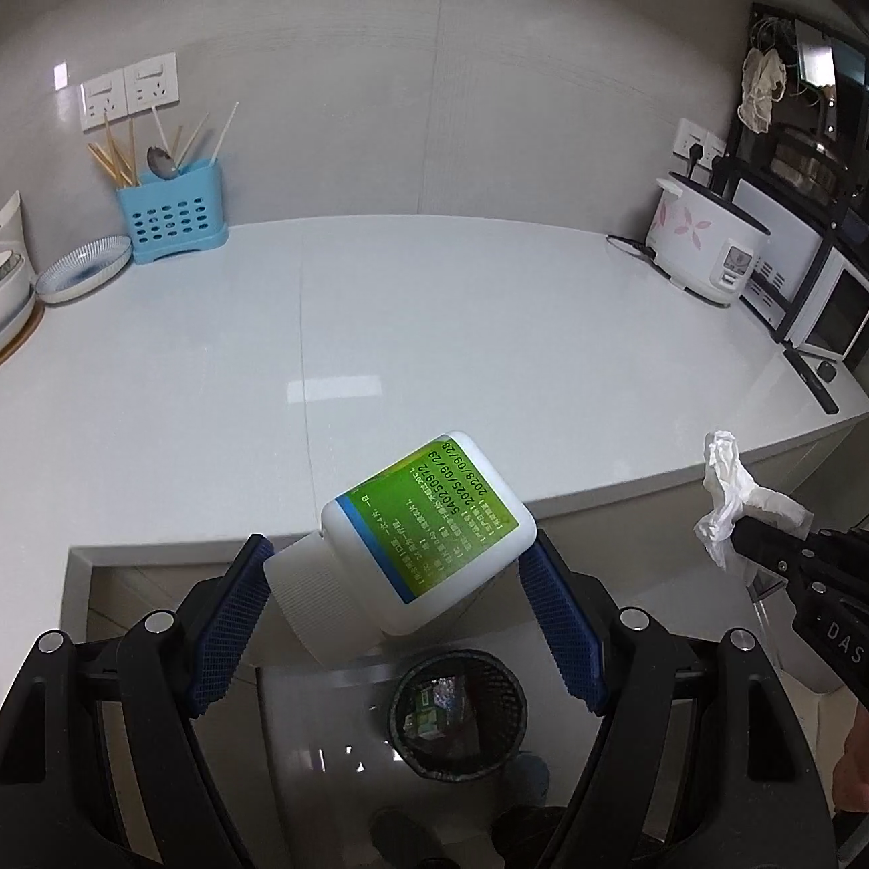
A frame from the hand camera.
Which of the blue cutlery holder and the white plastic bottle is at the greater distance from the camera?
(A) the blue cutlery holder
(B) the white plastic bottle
A
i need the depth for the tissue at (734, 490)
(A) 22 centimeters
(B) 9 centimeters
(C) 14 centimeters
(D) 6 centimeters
C
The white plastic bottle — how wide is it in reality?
4 centimeters.
